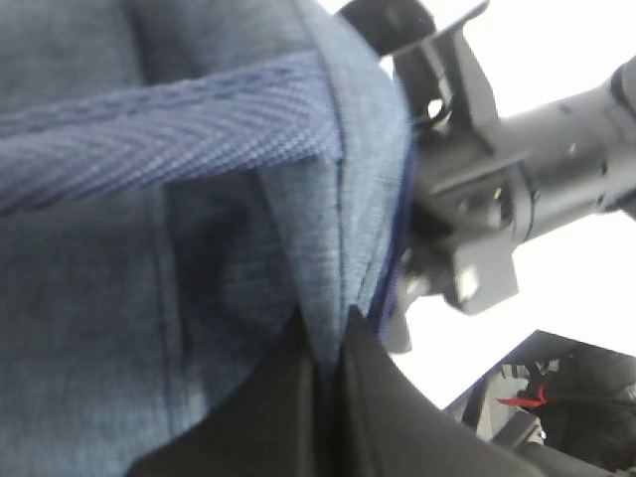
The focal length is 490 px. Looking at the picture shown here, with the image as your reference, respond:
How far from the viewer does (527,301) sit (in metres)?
0.563

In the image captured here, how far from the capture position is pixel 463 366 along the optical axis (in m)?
0.492

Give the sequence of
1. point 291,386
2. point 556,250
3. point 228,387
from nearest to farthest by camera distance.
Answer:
point 291,386 < point 228,387 < point 556,250

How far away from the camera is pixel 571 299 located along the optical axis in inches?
25.16

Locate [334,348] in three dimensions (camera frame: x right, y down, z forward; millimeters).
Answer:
(3, 26, 102)

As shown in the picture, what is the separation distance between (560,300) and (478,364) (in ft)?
0.605

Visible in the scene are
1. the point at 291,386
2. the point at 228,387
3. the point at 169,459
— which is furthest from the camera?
the point at 228,387

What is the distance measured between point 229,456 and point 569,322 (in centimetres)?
69.4

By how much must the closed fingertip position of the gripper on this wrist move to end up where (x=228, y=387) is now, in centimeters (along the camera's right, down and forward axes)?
(-2.6, 1.1, 0.8)

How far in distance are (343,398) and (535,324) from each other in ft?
1.863

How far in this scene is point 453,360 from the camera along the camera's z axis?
48.1 centimetres

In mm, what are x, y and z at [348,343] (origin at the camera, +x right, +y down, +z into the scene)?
(6, 24, 97)

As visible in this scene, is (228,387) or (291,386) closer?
(291,386)

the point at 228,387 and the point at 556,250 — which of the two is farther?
the point at 556,250

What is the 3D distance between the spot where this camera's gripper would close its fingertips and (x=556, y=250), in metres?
0.557

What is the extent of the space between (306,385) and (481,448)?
29 millimetres

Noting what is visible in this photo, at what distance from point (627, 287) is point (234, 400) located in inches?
30.87

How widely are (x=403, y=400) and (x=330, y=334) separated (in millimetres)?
25

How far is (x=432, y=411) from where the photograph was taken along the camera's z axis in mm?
74

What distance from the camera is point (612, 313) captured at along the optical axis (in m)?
0.719

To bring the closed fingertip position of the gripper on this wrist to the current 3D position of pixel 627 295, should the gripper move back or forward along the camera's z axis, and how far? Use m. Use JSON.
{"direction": "forward", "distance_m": 0.591}

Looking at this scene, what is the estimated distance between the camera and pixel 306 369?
0.086 metres

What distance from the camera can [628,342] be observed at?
2.399ft

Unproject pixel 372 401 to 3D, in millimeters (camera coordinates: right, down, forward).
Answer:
(8, 28, 76)

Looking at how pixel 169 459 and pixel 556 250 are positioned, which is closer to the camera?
pixel 169 459

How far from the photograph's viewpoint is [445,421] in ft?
0.232
